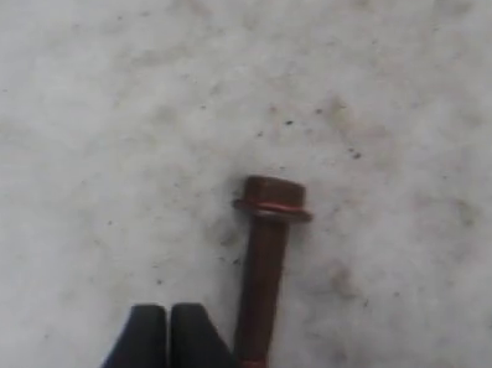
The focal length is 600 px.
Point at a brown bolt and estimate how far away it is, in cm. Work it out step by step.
Location: (272, 201)
Edges: (234, 345), (281, 180)
Apparent span = sqrt((281 - 234)^2 + (345 - 180)^2) = 172 px
Real span ≈ 4.5 cm
Distance = focal length * real span / apparent span = 600 * 4.5 / 172 = 15.7 cm
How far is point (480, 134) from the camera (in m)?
0.165
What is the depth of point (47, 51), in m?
0.159
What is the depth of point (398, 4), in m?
0.164
